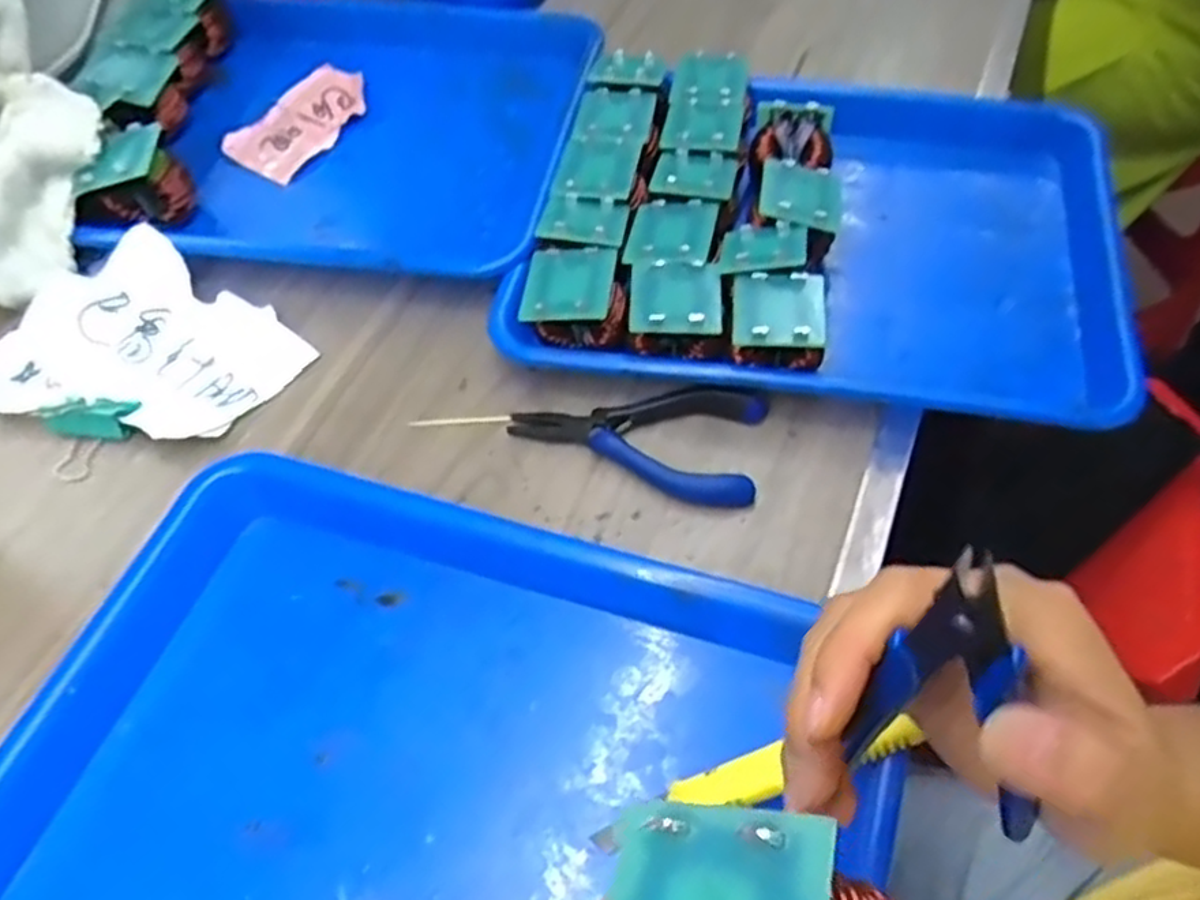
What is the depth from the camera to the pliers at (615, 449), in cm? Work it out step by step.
Opposite edges: (508, 431), (767, 398)
Physical span across the view ~ 13.0 cm
Span in the image = sqrt((767 - 508)**2 + (431 - 398)**2) = 261 px
Focal length ~ 850 px
Depth = focal length * physical span / span in the image = 850 * 13.0 / 261 = 42.3 cm
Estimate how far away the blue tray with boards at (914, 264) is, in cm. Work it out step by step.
Opposite edges: (498, 288), (1143, 360)
Physical span across the view ~ 36.9 cm
Span in the image = sqrt((1143 - 498)**2 + (360 - 288)**2) = 649 px
Depth = focal length * physical span / span in the image = 850 * 36.9 / 649 = 48.3 cm
